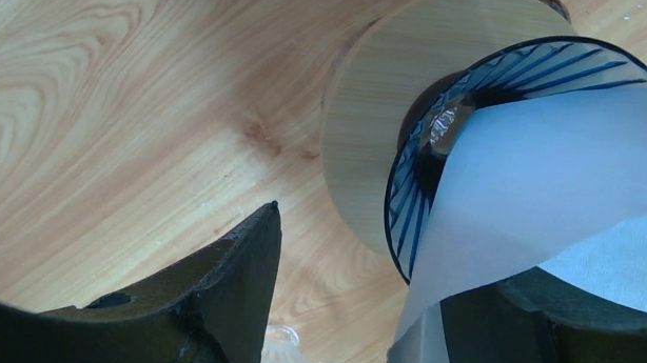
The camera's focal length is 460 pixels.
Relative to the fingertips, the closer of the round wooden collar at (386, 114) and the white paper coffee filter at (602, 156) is the round wooden collar.
